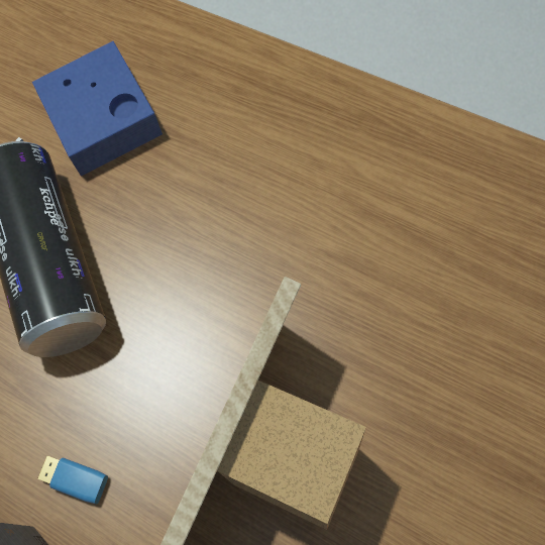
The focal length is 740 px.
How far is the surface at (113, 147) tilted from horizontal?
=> 90°
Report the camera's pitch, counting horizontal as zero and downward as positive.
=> 69°
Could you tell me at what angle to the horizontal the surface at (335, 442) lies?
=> 0°
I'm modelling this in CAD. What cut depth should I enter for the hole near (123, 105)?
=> 8 mm
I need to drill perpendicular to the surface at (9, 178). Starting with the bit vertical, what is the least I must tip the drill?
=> 6°
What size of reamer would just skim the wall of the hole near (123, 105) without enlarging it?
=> 20 mm
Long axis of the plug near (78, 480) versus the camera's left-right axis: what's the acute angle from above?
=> 18°
